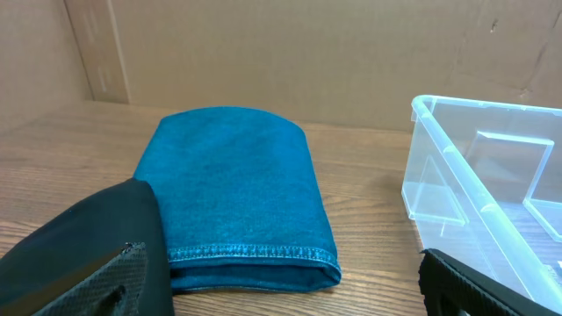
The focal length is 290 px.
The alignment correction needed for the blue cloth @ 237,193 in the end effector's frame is 4.7 centimetres to the left and 9.3 centimetres down.
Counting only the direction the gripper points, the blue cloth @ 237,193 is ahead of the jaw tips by 18.4 centimetres.
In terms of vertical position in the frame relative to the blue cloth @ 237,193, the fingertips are further down.
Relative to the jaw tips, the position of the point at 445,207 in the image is higher.
